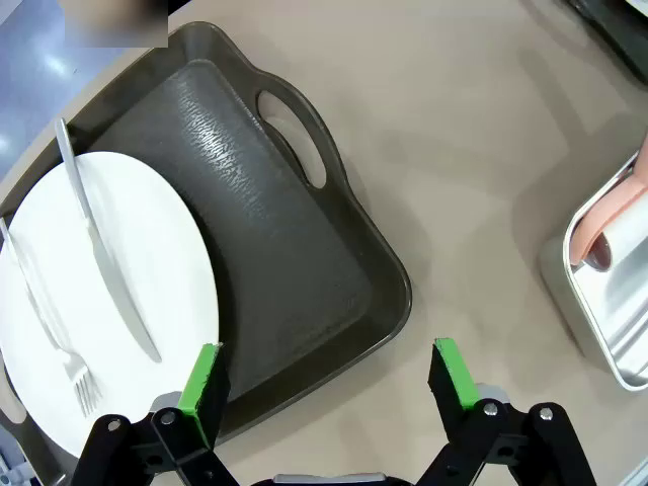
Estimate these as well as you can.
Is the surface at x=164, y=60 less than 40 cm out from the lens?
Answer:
yes
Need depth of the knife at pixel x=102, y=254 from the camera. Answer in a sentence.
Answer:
The knife at pixel x=102, y=254 lies at roughly 24.2 cm from the camera.
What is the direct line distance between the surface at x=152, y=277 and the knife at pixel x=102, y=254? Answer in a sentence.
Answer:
The actual distance between the surface at x=152, y=277 and the knife at pixel x=102, y=254 is close to 4.9 cm.
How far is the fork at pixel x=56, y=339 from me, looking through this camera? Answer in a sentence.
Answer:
By my estimate, the fork at pixel x=56, y=339 is 24.7 cm from the camera.
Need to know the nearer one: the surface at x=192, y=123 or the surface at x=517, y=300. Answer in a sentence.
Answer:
Between the surface at x=192, y=123 and the surface at x=517, y=300, the one closer to the camera is the surface at x=517, y=300.
